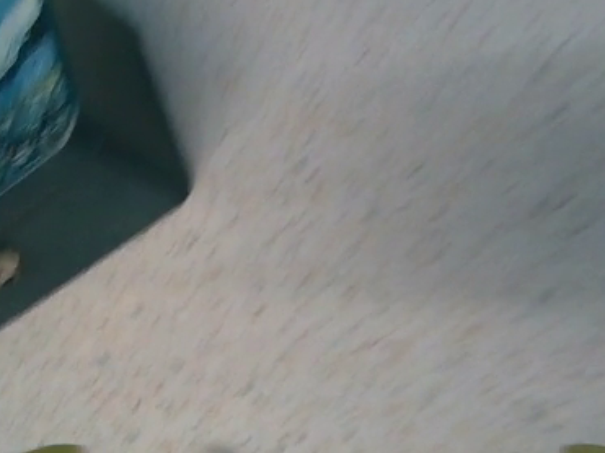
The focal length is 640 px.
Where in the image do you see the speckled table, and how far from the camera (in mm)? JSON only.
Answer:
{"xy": [524, 170], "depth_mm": 228}

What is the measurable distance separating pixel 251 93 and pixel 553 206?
0.470 feet

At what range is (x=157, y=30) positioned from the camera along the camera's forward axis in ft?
1.10

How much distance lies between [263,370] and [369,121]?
0.359ft

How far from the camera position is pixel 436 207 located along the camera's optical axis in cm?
23.9

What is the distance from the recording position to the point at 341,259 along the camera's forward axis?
0.25 metres

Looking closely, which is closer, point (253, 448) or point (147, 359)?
point (253, 448)

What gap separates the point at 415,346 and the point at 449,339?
0.50 inches

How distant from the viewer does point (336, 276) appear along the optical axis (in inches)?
9.81

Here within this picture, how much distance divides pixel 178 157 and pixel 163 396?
108 mm

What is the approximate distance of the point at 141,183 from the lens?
0.878 ft

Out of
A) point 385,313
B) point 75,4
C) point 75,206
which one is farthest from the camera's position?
point 75,4

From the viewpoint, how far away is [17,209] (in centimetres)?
24.8

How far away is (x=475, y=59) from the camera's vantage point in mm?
249

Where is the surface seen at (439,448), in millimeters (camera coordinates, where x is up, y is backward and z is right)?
(-76, -214, 47)

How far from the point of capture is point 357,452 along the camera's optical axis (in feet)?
0.74

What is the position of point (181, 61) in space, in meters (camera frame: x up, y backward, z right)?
(0.082, -0.320, -0.060)

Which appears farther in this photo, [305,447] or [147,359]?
[147,359]
